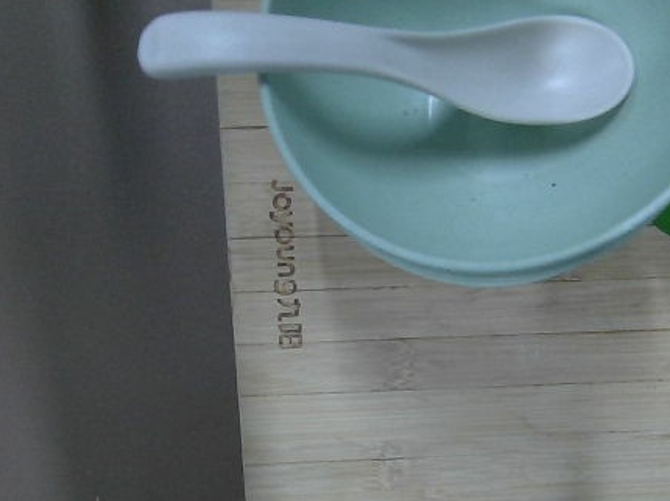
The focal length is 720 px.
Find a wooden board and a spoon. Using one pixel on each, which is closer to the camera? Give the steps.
Wooden board: at (427, 403), depth ≈ 31.3 cm
Spoon: at (538, 69), depth ≈ 23.3 cm
Depths: 23.3 < 31.3
Closer: spoon
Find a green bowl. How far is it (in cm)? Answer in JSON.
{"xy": [466, 199], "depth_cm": 24.3}
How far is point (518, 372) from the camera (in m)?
0.31
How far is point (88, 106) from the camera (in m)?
0.30
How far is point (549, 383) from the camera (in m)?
0.31
